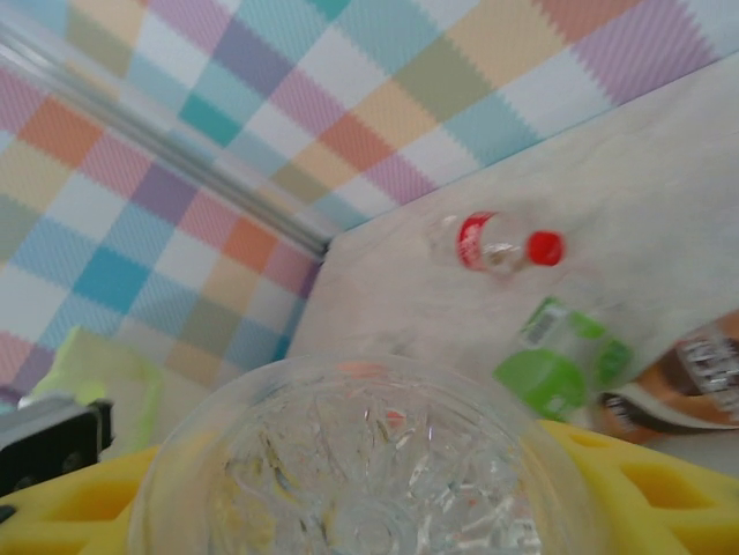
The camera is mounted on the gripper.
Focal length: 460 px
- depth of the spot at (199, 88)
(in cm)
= 65.9
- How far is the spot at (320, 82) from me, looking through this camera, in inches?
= 22.7
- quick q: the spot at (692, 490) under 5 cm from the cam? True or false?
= false
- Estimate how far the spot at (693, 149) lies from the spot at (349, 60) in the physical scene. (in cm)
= 36.3
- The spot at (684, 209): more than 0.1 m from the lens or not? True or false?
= true
